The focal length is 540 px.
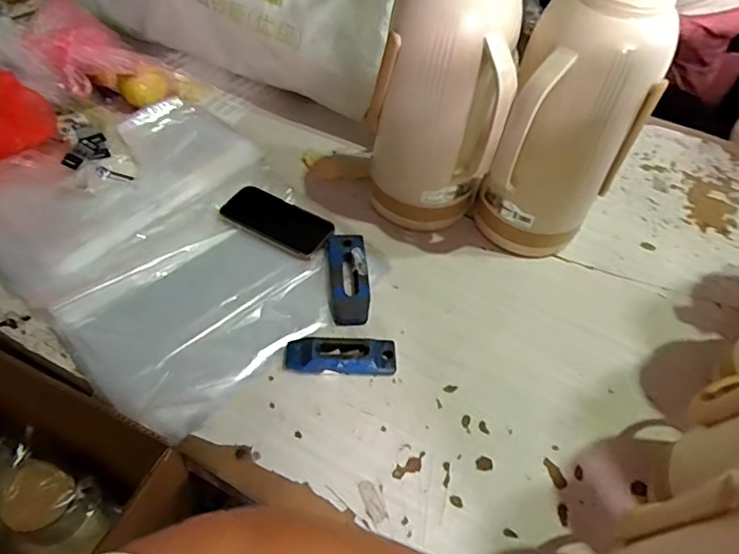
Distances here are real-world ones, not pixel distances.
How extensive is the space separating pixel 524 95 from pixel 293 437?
1.513ft

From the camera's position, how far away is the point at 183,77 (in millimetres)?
1004

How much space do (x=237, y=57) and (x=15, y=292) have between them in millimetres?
573

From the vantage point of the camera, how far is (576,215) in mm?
739

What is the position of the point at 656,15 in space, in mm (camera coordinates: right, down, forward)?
(293, -267, 565)

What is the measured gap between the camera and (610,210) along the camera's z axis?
35.27 inches

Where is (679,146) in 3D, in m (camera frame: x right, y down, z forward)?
(0.565, -0.238, 1.009)

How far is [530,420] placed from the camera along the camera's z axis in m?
0.644

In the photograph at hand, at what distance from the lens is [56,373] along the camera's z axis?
63.3cm

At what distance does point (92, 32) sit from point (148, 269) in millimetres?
442

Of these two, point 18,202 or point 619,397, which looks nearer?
point 619,397

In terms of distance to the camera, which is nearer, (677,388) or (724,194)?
(677,388)

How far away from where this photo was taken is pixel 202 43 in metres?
1.001

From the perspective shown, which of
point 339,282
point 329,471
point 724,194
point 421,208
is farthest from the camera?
point 724,194

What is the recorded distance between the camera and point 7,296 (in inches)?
26.92

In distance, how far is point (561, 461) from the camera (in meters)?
0.617

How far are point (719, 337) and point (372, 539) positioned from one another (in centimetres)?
62.3

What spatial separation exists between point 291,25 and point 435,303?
0.496 metres

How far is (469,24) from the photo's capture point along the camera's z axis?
1.931ft

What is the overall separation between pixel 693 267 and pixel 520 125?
0.402 meters

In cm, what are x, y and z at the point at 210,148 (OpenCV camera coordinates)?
(-26.1, -21.1, 87.4)

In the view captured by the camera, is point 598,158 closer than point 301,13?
Yes

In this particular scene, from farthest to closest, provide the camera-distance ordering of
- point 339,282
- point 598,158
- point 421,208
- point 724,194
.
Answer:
point 724,194 → point 421,208 → point 339,282 → point 598,158
